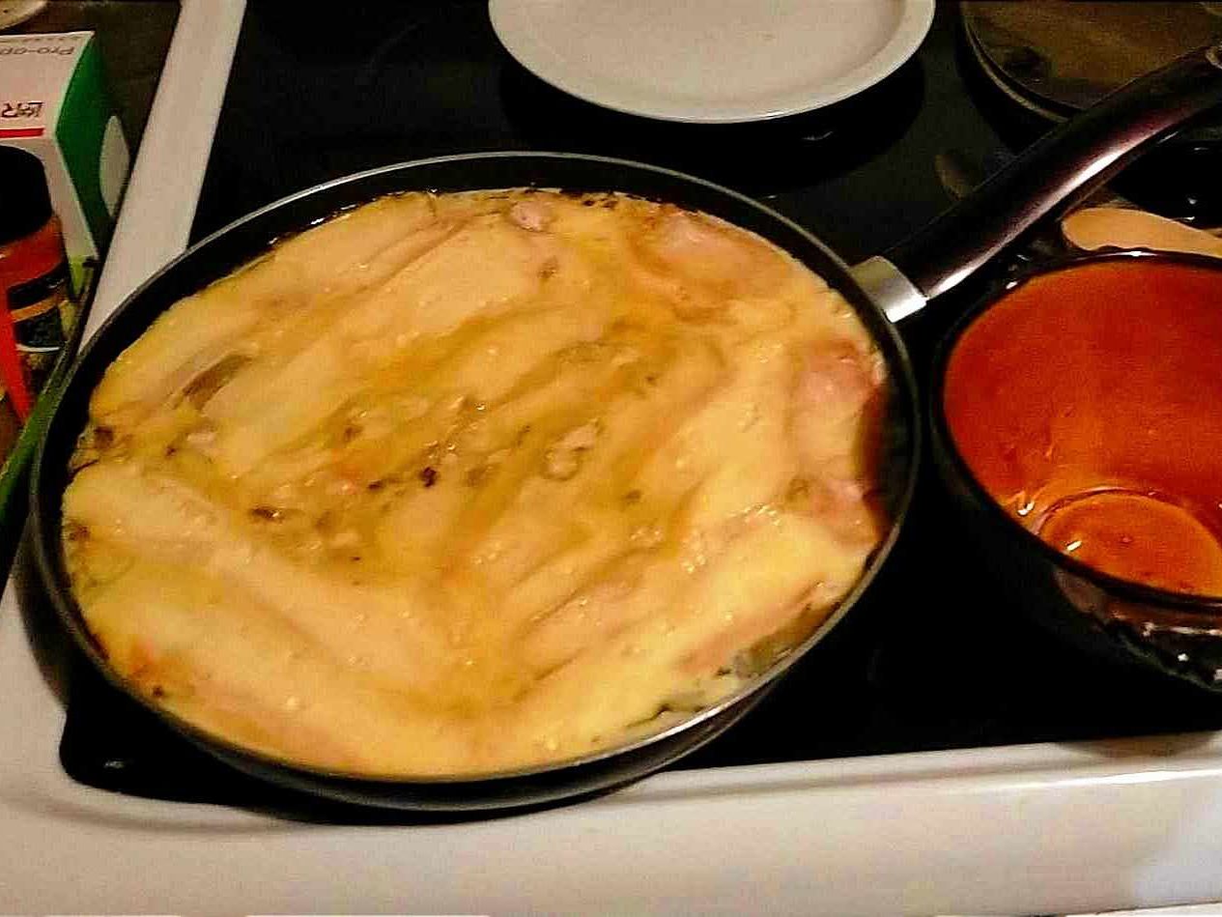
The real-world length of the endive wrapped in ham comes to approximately 10.0 inches.
